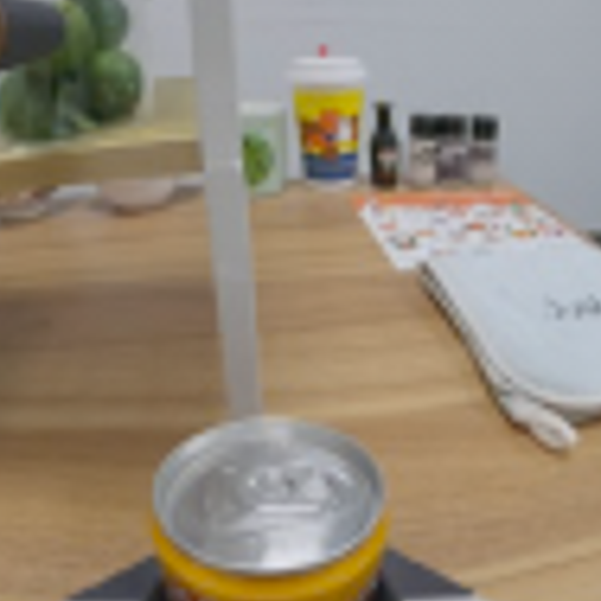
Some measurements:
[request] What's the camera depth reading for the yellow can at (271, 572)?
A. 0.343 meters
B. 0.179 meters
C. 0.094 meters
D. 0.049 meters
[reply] C
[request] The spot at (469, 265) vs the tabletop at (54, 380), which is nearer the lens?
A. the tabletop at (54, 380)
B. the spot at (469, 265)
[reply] A
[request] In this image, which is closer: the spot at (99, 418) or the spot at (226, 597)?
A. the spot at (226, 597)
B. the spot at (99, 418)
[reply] A
